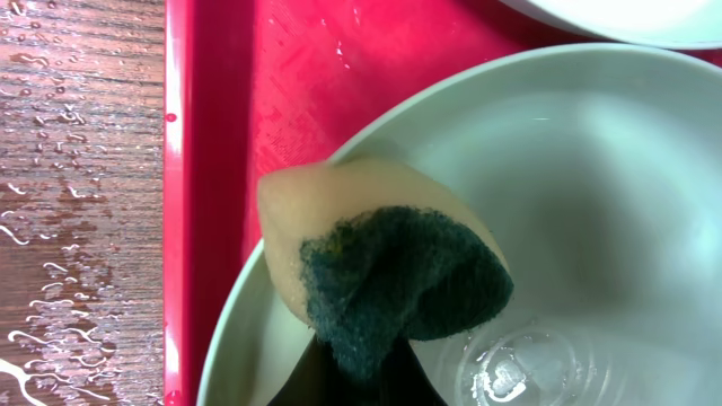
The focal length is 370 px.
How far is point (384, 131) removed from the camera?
0.300 feet

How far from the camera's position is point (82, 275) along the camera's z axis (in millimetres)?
90

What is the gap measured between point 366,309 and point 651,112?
0.318ft

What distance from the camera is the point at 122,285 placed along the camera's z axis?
0.303 feet

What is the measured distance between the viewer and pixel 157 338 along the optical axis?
9.6 centimetres

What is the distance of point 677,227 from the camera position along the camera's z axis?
0.366 feet

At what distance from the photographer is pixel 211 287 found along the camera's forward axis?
87mm

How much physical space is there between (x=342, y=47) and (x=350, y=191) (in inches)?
1.52

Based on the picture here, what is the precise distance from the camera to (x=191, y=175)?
77mm

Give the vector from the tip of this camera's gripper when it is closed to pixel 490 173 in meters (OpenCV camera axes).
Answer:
(0.036, -0.042, 0.003)

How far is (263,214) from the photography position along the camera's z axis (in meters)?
0.08

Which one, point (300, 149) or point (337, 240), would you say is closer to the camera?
point (337, 240)

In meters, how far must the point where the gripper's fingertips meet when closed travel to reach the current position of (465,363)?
0.04

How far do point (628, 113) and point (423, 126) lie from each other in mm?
60

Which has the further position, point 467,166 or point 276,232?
point 467,166

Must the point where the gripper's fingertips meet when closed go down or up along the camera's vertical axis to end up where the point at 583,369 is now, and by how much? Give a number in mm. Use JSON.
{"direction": "down", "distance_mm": 19}

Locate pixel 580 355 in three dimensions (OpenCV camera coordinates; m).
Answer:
(0.070, 0.048, 0.115)

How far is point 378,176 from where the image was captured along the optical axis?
3.23 inches

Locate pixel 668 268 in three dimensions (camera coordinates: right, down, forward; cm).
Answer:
(9.7, 2.1, 11.5)

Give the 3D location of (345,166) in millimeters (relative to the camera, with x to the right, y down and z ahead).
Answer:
(-4, -9, 85)

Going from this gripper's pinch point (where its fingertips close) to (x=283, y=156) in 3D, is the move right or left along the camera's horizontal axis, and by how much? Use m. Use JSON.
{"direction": "left", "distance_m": 0.018}

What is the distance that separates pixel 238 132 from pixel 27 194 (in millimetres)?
51

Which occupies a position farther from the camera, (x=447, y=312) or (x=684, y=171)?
(x=684, y=171)

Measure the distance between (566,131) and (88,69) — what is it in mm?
120
